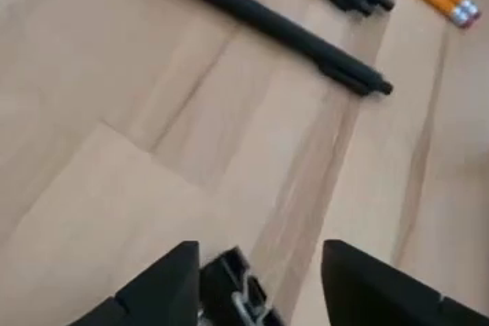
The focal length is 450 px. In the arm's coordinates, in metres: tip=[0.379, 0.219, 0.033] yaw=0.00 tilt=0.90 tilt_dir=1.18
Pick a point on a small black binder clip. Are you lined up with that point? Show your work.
Small black binder clip: at (239, 304)
Spot straight below the gripper: (192, 290)
Offset right in the picture ≈ 0.013 m
Offset up in the picture ≈ -0.005 m
Picture right, in the arm's axes = (cos(yaw), sin(yaw)) = (cos(0.00), sin(0.00)) = (1.000, 0.000)
Picture up, in the arm's axes = (-sin(yaw), cos(yaw)) = (0.000, 1.000)
Move = offset right · picture right + offset up · picture up = 0.013 · (1.000, 0.000) + (-0.005) · (0.000, 1.000) = (0.013, -0.005) m
Goal = tip + move = (0.379, 0.219) + (0.013, -0.005) = (0.392, 0.214) m
Distance to move = √(0.013² + (-0.005)²) = 0.014 m
Lined up (within 0.02 m)? 0.014 < 0.02, so yes
